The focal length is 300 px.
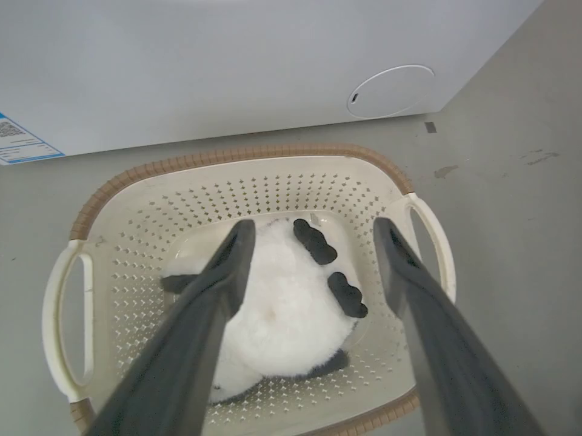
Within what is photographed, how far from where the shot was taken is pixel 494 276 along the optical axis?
1.357ft

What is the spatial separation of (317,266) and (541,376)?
377 mm

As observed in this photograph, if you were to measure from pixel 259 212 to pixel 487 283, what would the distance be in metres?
0.347

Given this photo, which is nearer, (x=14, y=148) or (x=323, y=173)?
(x=323, y=173)

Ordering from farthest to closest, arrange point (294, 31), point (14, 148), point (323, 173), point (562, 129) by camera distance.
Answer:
point (562, 129) → point (14, 148) → point (323, 173) → point (294, 31)

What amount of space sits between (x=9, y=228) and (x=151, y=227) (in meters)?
0.225

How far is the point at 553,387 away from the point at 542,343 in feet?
0.201

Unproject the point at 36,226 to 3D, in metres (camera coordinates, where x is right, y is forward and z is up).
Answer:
(-0.326, 0.411, -0.011)

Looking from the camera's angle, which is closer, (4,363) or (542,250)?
(4,363)

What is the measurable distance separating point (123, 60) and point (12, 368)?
374 mm

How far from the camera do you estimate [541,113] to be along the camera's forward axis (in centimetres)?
50.4

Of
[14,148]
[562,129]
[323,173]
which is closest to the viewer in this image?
[323,173]

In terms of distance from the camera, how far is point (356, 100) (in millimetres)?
380

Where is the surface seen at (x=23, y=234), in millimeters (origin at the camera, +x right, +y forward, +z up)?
(-341, 408, -22)

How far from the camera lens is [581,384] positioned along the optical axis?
0.358 m

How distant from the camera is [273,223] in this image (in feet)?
1.022

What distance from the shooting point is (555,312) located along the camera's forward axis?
392 millimetres

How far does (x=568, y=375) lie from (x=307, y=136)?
512 millimetres

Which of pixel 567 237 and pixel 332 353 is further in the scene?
pixel 567 237

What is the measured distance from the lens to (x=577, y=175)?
476 mm

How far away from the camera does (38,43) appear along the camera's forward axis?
0.827ft

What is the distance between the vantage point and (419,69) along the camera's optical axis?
336 mm

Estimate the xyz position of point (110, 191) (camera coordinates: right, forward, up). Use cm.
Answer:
(-15.1, 26.7, 2.2)
